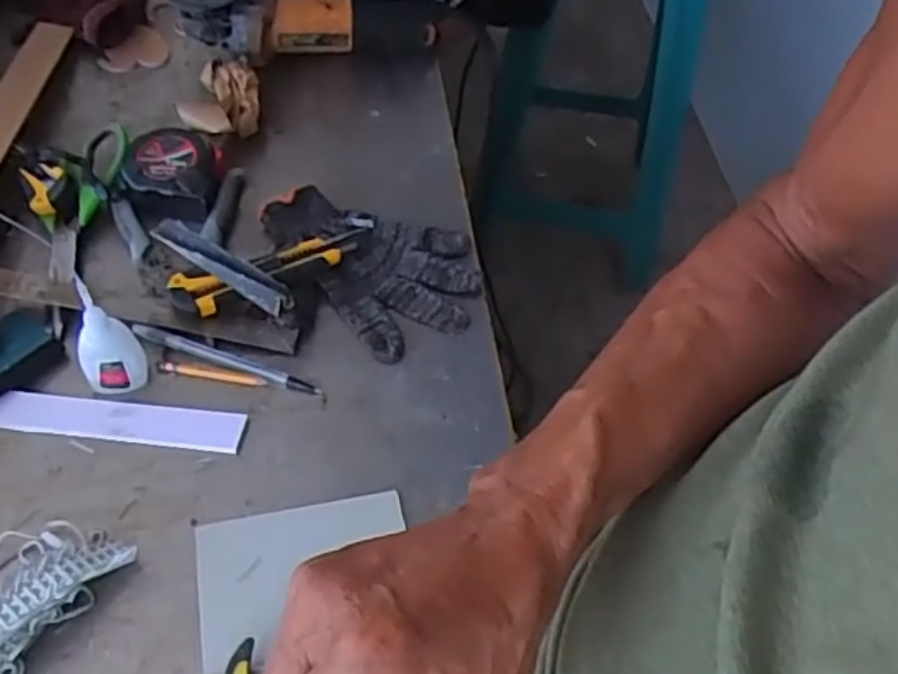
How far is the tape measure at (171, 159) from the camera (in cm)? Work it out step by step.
Opposite edges: (122, 164), (219, 164)
Actual span across the line of sight: about 8.7 cm
Apparent span = 219 - 122 = 97 px
Focal length: about 830 px
Distance = focal length * actual span / apparent span = 830 * 8.7 / 97 = 74.4 cm
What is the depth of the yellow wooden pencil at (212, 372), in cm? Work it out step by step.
Opposite edges: (157, 364), (266, 382)
Actual span across the line of sight: about 8.4 cm
Apparent span = sqrt((266 - 157)^2 + (382 - 364)^2) = 110 px
Distance = focal length * actual span / apparent span = 830 * 8.4 / 110 = 63.4 cm
